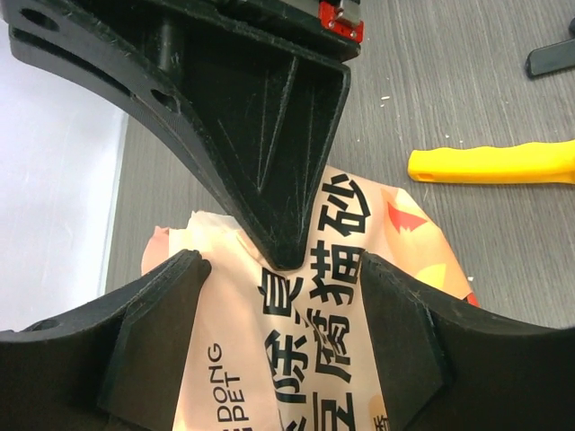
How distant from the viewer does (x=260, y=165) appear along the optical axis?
12.2cm

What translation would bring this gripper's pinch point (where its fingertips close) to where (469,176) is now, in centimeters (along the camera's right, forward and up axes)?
(14.1, 11.7, 4.9)

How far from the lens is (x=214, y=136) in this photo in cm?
11.1

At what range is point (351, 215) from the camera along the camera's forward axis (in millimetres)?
150

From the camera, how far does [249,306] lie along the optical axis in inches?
5.42

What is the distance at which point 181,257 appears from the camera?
13.5 centimetres

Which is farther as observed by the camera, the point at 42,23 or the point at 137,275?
the point at 137,275

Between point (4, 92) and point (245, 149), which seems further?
point (4, 92)

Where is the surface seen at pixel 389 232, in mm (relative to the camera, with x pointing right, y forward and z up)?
(46, 160, -7)

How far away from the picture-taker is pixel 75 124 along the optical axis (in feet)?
1.668

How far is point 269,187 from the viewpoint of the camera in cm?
12.6

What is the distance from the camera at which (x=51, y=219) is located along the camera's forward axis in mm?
461

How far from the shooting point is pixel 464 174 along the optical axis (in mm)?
267

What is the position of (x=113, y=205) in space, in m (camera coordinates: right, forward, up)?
(-0.253, 0.509, 0.018)

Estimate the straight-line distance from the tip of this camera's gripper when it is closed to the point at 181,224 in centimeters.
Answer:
30.9

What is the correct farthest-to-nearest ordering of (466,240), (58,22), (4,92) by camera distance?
(4,92) → (466,240) → (58,22)

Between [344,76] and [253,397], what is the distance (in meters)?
0.123

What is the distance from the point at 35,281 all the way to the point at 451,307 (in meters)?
0.498

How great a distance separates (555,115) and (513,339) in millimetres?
293

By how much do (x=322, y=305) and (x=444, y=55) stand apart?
29.2cm

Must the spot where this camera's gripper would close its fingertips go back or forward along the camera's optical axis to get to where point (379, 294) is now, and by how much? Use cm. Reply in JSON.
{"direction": "back", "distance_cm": 2.8}

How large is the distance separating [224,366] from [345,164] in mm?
248

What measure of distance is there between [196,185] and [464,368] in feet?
1.322

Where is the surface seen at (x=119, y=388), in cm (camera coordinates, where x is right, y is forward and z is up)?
(-3.7, 7.6, -3.7)

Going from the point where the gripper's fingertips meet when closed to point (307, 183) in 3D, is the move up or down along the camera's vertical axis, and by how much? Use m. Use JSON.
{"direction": "up", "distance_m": 0.031}

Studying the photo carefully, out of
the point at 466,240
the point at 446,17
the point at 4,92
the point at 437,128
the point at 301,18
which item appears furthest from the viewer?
the point at 4,92
